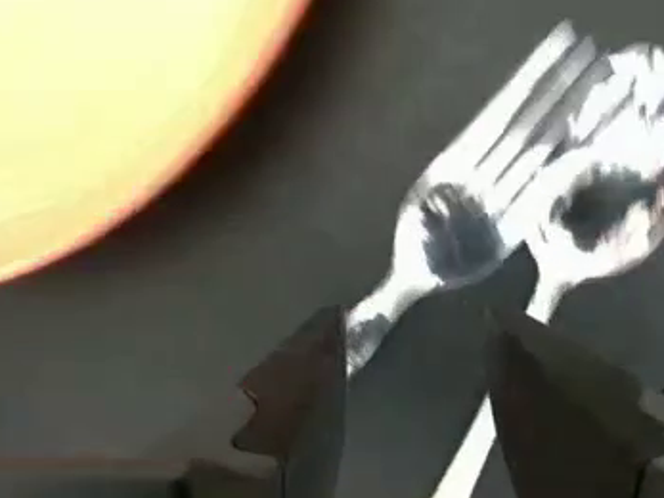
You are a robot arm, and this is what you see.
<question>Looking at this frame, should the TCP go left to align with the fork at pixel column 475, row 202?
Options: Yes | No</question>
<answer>No</answer>
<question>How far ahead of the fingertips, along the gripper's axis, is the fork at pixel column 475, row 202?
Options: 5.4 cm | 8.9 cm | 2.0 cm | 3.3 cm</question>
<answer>5.4 cm</answer>
